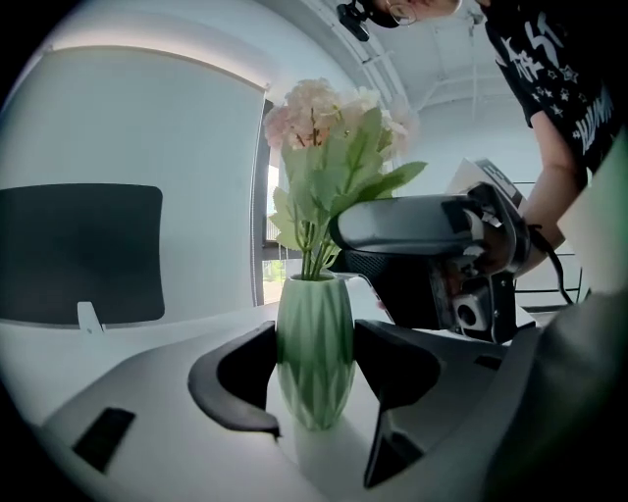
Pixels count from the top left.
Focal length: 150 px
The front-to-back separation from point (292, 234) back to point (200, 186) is 26.4 cm.
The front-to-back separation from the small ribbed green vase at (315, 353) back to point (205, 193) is 30.4 cm.
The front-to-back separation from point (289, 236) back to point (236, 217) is 35.9 cm.
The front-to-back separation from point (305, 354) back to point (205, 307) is 30.3 cm.
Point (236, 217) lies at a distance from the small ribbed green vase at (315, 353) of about 49.3 cm.
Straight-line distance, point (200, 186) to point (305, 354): 50.6 cm.
